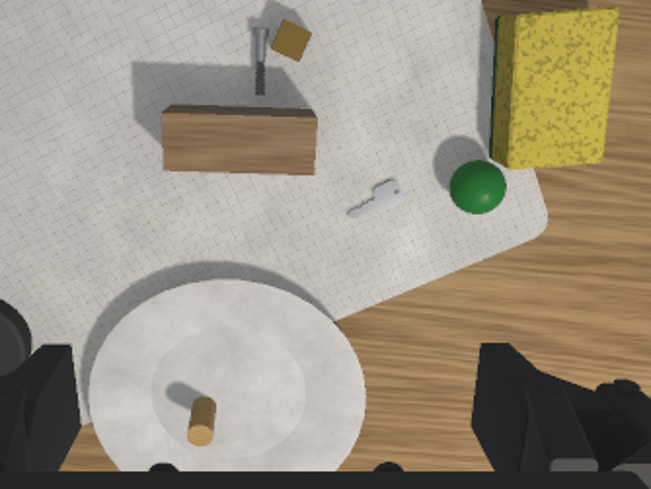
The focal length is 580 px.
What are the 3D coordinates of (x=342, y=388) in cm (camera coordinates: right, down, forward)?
(1.4, 13.1, 52.9)

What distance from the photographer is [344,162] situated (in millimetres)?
469

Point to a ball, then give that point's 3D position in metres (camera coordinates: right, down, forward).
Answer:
[478, 188], at (0.114, -0.043, 0.445)

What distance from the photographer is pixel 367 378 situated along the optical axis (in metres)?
0.545

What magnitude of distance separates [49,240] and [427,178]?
1.049 feet

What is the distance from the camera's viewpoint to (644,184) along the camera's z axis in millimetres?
504

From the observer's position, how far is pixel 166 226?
0.472 metres

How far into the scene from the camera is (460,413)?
569 mm

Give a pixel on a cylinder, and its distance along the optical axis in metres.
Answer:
(201, 421), 0.495 metres

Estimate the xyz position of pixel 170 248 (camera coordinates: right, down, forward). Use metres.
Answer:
(-0.132, 0.003, 0.479)

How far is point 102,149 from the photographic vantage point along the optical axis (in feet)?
1.456

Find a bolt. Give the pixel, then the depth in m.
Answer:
[260, 57], 0.424 m

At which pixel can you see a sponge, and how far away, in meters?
(552, 86), 0.425 meters

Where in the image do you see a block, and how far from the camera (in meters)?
(238, 139), 0.404 meters

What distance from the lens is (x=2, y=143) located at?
1.422 ft

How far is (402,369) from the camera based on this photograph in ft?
1.787

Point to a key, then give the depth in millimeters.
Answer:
(381, 199), 481 millimeters
